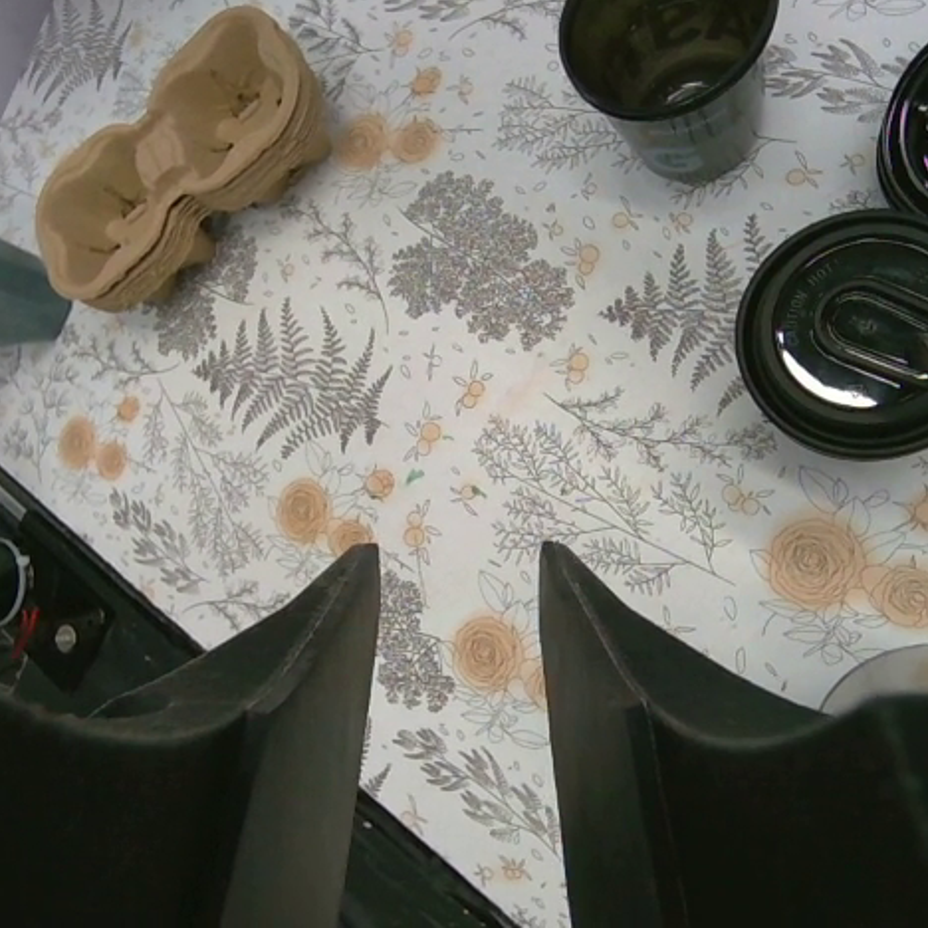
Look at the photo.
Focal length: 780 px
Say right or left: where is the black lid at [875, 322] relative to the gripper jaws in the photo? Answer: Right.
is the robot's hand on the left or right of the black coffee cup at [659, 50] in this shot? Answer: Left.
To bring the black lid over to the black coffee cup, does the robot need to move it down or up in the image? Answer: Up.
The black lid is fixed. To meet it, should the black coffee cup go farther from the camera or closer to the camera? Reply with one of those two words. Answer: Closer.
